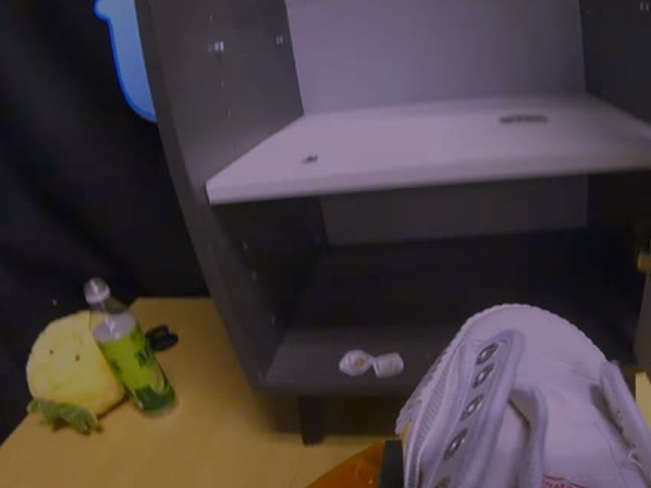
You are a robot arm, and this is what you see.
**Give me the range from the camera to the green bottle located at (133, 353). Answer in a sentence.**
The depth at the green bottle located at (133, 353) is 0.543 meters.

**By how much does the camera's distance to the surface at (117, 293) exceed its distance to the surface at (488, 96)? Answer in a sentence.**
The distance from the camera to the surface at (117, 293) minus the distance to the surface at (488, 96) comes out to 0.373 meters.

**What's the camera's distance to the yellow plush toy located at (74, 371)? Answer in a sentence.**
The camera is separated from the yellow plush toy located at (74, 371) by 0.567 meters.

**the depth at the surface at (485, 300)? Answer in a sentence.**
Looking through the camera, the surface at (485, 300) is about 0.487 meters away.

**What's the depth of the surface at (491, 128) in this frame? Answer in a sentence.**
The camera sees the surface at (491, 128) at a depth of 0.373 meters.

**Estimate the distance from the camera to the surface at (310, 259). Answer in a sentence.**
The camera is separated from the surface at (310, 259) by 0.601 meters.

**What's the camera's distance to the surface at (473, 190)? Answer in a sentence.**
The surface at (473, 190) lies at roughly 0.613 meters from the camera.

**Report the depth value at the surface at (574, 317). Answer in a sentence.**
From where the picture was taken, the surface at (574, 317) is about 0.426 meters away.

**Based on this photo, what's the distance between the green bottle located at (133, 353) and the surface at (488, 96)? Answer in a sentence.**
Taking depth into account, the green bottle located at (133, 353) and the surface at (488, 96) are 0.533 meters apart.

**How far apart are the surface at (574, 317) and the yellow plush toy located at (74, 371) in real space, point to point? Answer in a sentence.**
As the crow flies, the surface at (574, 317) to the yellow plush toy located at (74, 371) is 0.582 meters.

